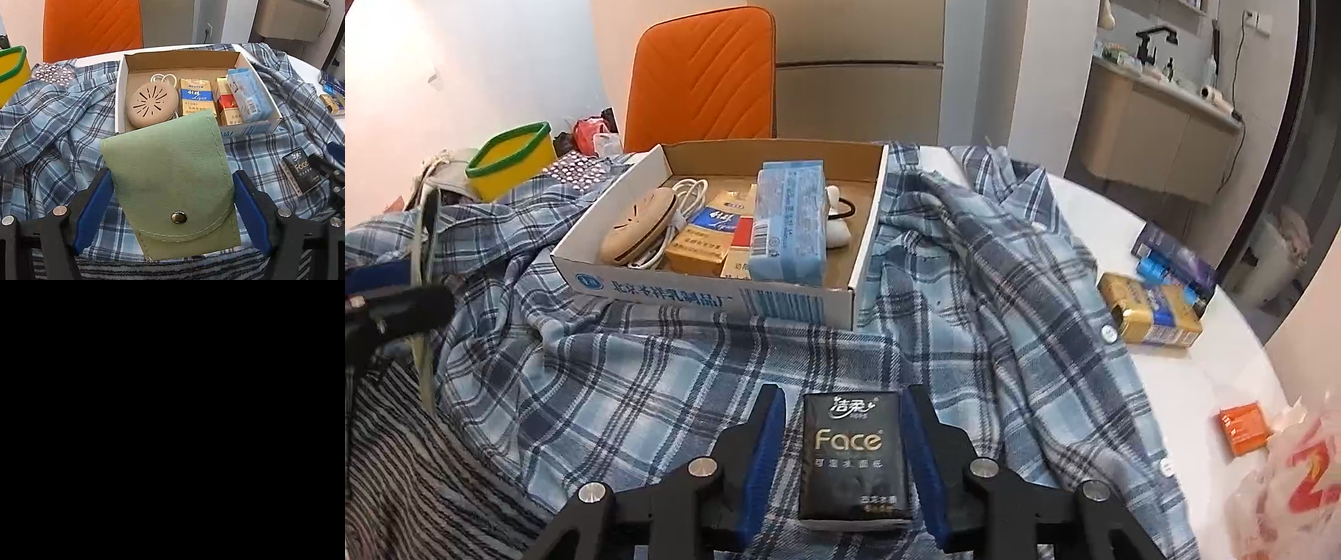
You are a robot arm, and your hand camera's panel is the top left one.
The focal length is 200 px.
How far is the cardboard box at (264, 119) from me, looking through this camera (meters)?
0.266 m

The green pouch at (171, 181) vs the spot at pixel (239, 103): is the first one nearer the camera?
Yes

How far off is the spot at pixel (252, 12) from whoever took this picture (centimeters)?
104.2 cm

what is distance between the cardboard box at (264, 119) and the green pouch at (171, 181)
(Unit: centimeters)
21.5 cm

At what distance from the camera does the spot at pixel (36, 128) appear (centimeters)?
23.8 cm

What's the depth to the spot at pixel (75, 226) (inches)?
2.6 in

